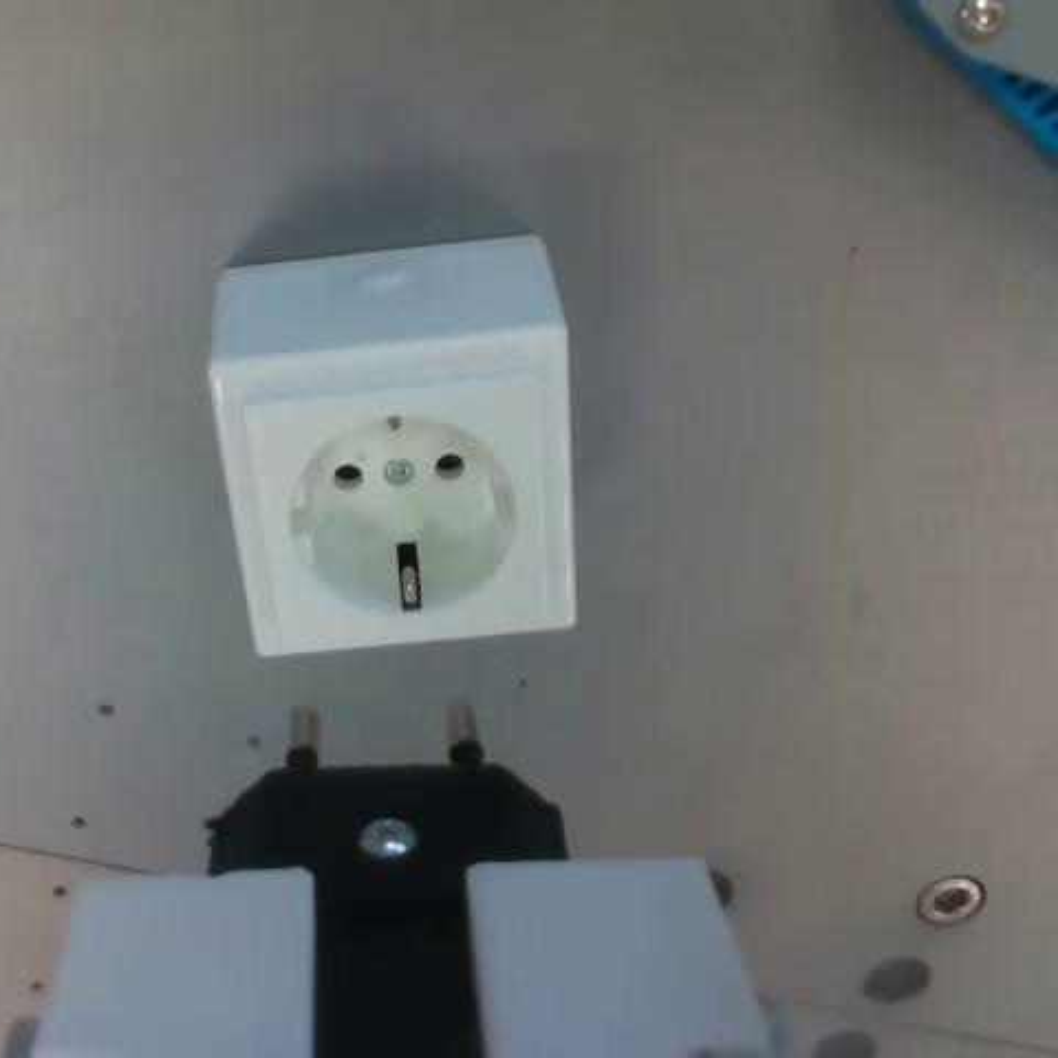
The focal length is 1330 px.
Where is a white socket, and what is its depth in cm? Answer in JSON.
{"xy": [389, 386], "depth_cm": 22.1}
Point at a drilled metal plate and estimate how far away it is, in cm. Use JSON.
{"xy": [3, 197], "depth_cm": 25.4}
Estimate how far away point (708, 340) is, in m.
0.27
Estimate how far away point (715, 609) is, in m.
0.30
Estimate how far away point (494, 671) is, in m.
0.31
